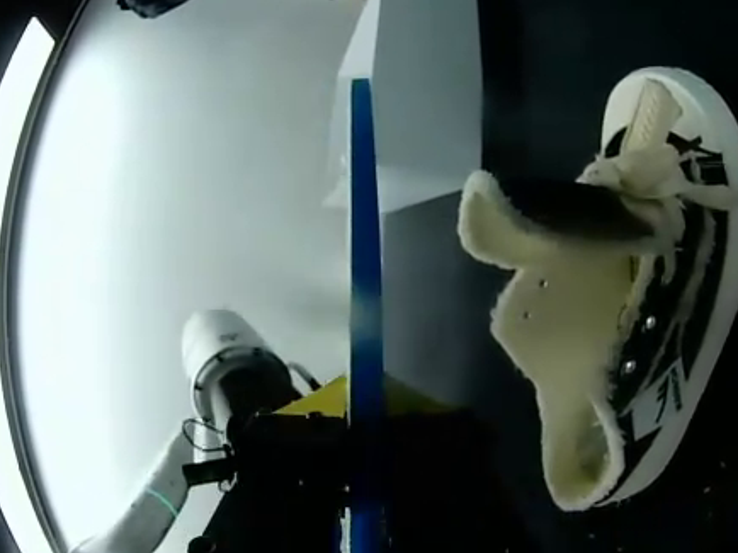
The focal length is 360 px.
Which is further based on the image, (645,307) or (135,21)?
(135,21)

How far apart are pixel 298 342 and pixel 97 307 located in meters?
0.992

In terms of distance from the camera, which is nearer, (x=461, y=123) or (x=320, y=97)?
(x=461, y=123)

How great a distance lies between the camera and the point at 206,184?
145.1 centimetres

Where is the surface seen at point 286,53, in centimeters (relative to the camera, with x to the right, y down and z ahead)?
(-41.3, -109.8, 150.7)

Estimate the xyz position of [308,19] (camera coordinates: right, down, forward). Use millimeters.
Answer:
(-320, -1342, 1524)

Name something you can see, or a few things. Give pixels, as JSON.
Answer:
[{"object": "insole", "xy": [363, 274]}]

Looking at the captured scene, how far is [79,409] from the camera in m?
1.299

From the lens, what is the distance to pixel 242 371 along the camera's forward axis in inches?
10.86

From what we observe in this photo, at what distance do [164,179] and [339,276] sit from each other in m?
0.926

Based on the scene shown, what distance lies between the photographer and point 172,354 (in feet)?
4.705

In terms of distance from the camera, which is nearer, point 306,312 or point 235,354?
point 235,354

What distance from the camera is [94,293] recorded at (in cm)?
133.1

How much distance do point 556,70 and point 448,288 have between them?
0.978 ft

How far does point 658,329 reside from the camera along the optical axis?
0.110m

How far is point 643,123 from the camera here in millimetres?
108

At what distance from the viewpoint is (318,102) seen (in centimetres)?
155.5

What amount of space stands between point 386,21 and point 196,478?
1.576 ft
